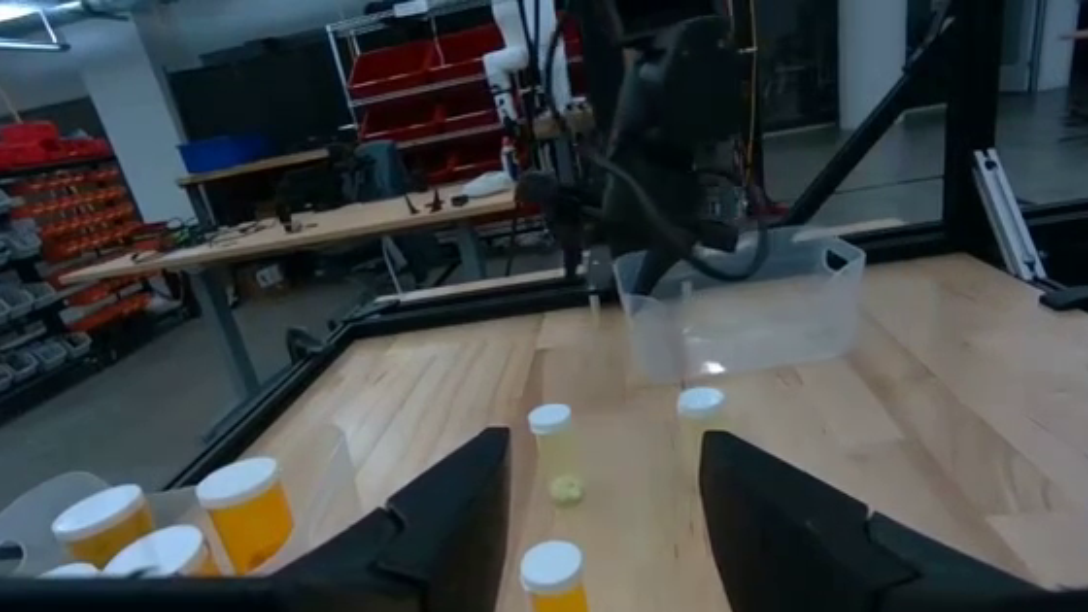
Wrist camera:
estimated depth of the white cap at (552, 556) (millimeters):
269
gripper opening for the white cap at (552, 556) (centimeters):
2.5
